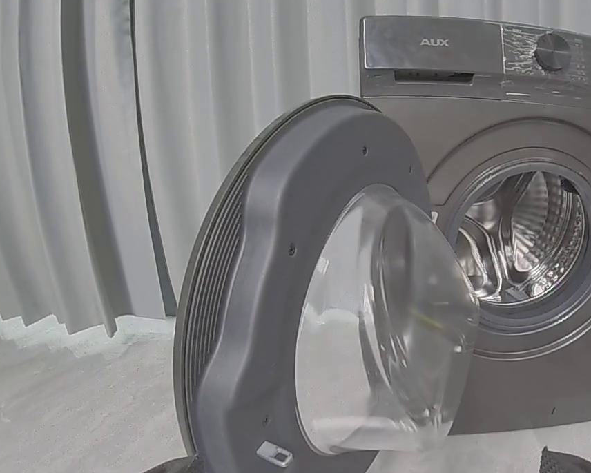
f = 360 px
**Give an estimate of the distance between pixel (396,218) and pixel (84,318). Give it in centimetres. Number only.**
129.1

**Report the point-to-point distance between pixel (356,331) and pixel (174,213). Give it in centimetres. Number only.**
107.5

**Estimate the true distance between pixel (169,45) and pixel (237,235). Give it in centimetres. Number only.**
110.3

**Pixel (169,45) is how far from the camera, in centimetres? Number only.**
107.7

**Estimate the camera's range to pixel (237,235). Give it in centimetres. Number only.**
23.5

**In this picture, how far from the camera is pixel (396,218), in centimetres? Number only.**
34.2

**Guess how far pixel (356,331) is from the lens. Give it in centimetres. Number only.**
26.6

**is pixel (174,213) closer than 50 cm to the camera
Yes or no?**
No

